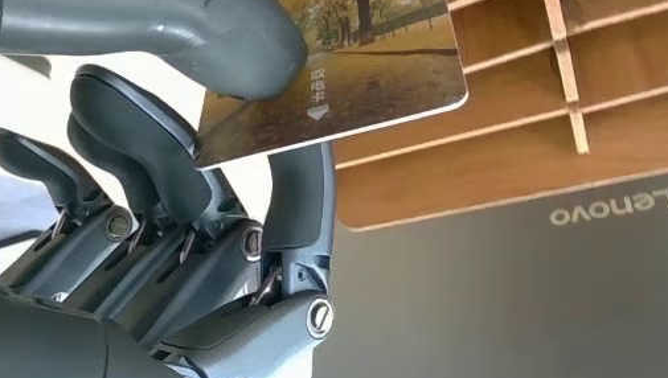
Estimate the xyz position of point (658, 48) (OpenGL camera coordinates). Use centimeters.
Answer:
(10.1, 4.4, -18.8)

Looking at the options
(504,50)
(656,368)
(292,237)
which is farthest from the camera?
(656,368)

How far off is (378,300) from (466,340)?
0.059 meters

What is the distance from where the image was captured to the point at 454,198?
0.232 metres

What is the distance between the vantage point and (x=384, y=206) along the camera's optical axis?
0.798ft

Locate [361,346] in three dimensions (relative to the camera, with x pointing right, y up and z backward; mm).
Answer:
(16, -96, -345)

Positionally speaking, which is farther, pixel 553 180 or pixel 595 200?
pixel 595 200

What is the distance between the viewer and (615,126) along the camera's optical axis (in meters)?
0.214

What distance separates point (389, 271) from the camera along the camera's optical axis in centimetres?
36.3

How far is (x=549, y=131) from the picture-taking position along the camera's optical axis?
22.3 centimetres

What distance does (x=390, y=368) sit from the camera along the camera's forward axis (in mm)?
331

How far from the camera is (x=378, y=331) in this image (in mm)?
346

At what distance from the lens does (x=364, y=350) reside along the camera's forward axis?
0.343m

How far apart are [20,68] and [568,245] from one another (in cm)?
32.6

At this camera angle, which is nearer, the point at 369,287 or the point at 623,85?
the point at 623,85

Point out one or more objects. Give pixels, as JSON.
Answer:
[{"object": "room key card", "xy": [345, 11]}]

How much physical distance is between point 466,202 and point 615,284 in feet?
0.424

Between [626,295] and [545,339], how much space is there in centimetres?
4.6
